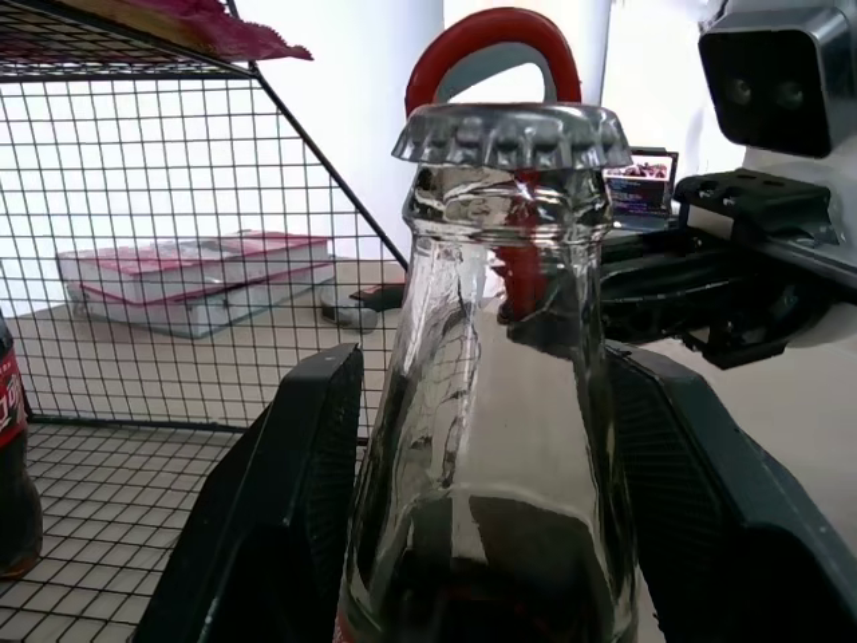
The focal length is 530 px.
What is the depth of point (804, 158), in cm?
16.4
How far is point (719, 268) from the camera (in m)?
0.157
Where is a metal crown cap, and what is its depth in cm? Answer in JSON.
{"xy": [513, 134], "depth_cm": 6.8}
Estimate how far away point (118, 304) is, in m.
0.506
